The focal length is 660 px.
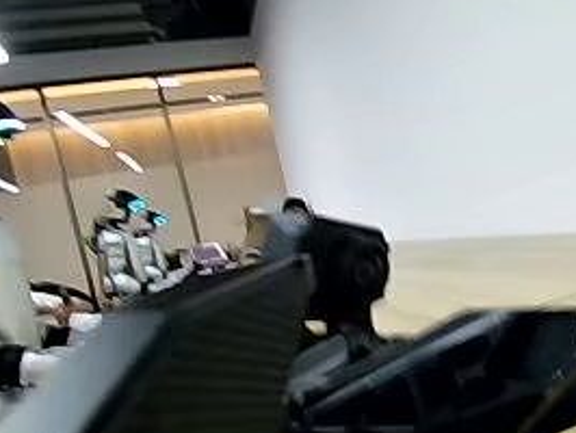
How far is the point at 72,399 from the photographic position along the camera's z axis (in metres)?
0.07

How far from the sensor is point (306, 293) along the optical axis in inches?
3.95

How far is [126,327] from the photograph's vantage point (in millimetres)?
73

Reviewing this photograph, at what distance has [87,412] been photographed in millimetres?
63

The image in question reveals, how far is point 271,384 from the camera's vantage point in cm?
8.7

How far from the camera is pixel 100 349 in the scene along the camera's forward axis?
71mm

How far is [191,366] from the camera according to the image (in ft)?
0.23

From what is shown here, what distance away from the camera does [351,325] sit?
235mm

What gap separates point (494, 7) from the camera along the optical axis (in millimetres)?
1204
